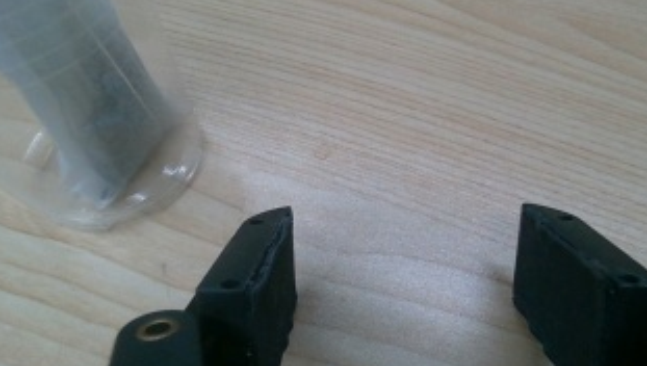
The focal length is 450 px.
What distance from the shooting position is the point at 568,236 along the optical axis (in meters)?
0.07

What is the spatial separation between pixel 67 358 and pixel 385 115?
0.10 metres

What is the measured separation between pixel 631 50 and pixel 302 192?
12.1cm

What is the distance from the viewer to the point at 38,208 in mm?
130

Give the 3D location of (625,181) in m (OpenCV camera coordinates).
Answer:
(0.083, 0.000, 0.117)

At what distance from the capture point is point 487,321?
0.10 meters

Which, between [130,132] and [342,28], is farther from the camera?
[342,28]

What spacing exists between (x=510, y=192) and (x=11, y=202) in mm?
137

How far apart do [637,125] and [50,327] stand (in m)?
0.17

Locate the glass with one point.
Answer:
[105, 136]

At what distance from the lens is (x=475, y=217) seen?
0.12 meters

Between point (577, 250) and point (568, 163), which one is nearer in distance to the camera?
point (577, 250)

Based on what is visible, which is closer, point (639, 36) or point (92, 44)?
point (92, 44)

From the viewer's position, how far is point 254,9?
17.3 cm

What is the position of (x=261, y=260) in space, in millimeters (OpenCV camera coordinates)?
(-10, 13, 74)

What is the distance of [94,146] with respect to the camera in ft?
0.39

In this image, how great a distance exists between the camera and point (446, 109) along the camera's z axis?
13.8 cm

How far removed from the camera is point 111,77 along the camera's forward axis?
114 mm
